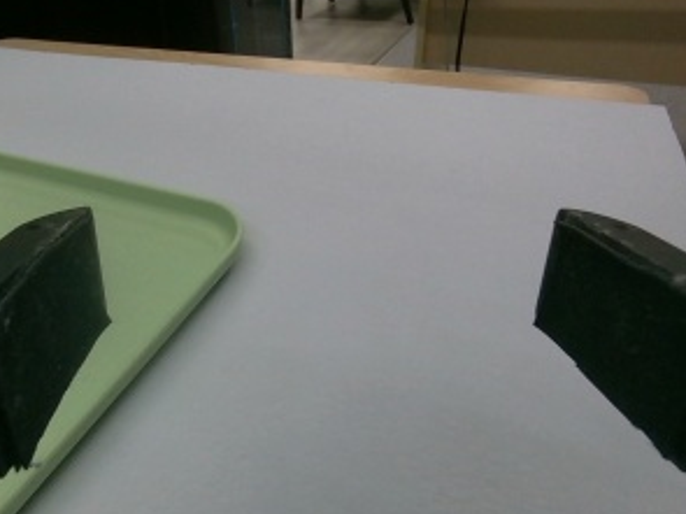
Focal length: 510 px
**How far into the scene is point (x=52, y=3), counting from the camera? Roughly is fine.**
Approx. 101 cm.

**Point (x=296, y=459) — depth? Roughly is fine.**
Approx. 16 cm.

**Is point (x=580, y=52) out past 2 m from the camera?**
No.

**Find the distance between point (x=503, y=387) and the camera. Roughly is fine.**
Approx. 19 cm.

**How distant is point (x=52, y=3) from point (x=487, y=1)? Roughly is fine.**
Approx. 102 cm.

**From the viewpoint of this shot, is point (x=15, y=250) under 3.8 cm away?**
No.

